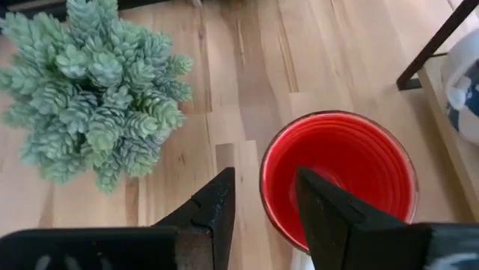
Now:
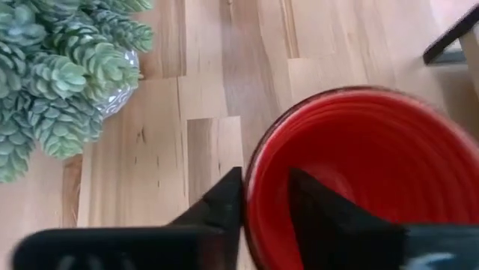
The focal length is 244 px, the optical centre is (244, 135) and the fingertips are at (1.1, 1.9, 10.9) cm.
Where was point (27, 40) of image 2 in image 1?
[124, 105]
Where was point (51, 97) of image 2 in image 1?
[135, 138]
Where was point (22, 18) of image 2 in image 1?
[123, 93]
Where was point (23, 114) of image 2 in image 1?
[117, 149]
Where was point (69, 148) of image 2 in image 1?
[145, 170]
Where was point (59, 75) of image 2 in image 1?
[143, 125]
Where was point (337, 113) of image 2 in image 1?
[320, 127]
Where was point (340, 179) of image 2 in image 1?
[335, 177]
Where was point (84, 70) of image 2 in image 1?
[156, 119]
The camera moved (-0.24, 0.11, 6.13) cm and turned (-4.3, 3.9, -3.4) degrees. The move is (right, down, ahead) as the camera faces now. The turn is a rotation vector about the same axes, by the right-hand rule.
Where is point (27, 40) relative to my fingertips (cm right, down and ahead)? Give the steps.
Match in image 1: (124, 105)
Lens distortion: small
Without the rotation = (124, 105) rotated by (4.3, -3.9, 3.4) degrees = (103, 77)
Disparity in x = 103 − 27 = 76 px
Pixels from centre = 103 − 244 = -141 px
Depth = (focal length × move right − pixels from centre × move ahead) ÷ disparity = (244 × (-0.24) − (-141) × 6.13) ÷ 76 = (-58.56 − (-864.33)) ÷ 76 = 805.77 ÷ 76 = 10.6 cm
Right of the camera ≈ -9.6 cm
Down from the camera ≈ -4.1 cm
From the fingertips = (right, down, depth) − fingertips = (-9.6, -4.1, 10.6) − (1.1, 1.9, 10.9) = (-10.7, -6.0, -0.3) cm
Would closing now pinch that exact spot? no
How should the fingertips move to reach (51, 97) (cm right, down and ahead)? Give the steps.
Match in image 1: (135, 138)
Lens distortion: small
Without the rotation = (135, 138) rotated by (4.3, -3.9, 3.4) degrees = (115, 112)
Disparity in x = 115 − 51 = 64 px
Pixels from centre = 115 − 244 = -129 px
Depth = (focal length × move right − pixels from centre × move ahead) ÷ disparity = (244 × (-0.24) − (-129) × 6.13) ÷ 64 = (-58.56 − (-790.77)) ÷ 64 = 732.21 ÷ 64 = 11.4 cm
Right of the camera ≈ -9.2 cm
Down from the camera ≈ -1.8 cm
From the fingertips = (right, down, depth) − fingertips = (-9.2, -1.8, 11.4) − (1.1, 1.9, 10.9) = (-10.3, -3.7, 0.5) cm
Would closing now pinch that exact spot? no
